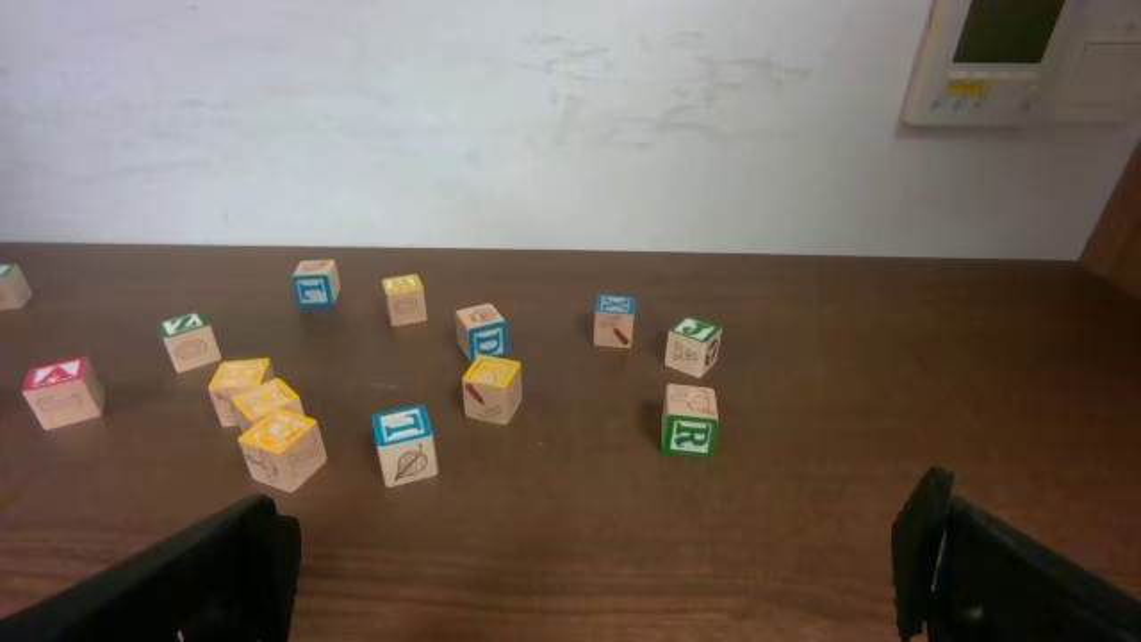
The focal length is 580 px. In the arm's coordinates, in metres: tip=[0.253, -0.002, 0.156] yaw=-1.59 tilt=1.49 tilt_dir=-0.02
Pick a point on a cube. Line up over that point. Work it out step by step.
Cube: pixel (402, 427)
Where the gripper would land: below the picture
Error right in the picture ≈ -0.092 m
Error up in the picture ≈ 0.187 m
Picture right, in the arm's axes = (cos(yaw), sin(yaw)) = (cos(-1.59), sin(-1.59)) = (-0.019, -1.000)
Picture up, in the arm's axes = (-sin(yaw), cos(yaw)) = (1.000, -0.019)
Move = error right × picture right + error up × picture up = -0.092 × (-0.019, -1.000) + 0.187 × (1.000, -0.019) = (0.189, 0.088) m
New position = tip + move = (0.253, -0.002) + (0.189, 0.088) = (0.442, 0.086) m
Distance to move = √(0.189² + 0.088²) = 0.208 m
Already lined up (within 0.02 m)? 0.208 ≥ 0.02, so no
